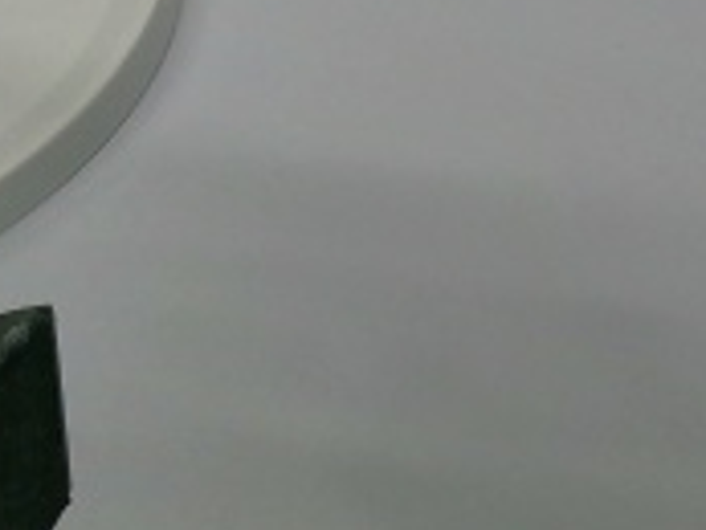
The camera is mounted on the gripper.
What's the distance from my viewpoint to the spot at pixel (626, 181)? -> around 18.4 cm
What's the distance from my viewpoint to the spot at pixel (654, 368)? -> around 15.7 cm
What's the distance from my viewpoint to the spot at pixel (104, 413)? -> around 15.1 cm
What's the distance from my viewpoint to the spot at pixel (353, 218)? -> around 17.8 cm
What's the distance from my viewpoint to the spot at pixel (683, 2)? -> around 22.2 cm
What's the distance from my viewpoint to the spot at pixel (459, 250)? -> around 17.3 cm
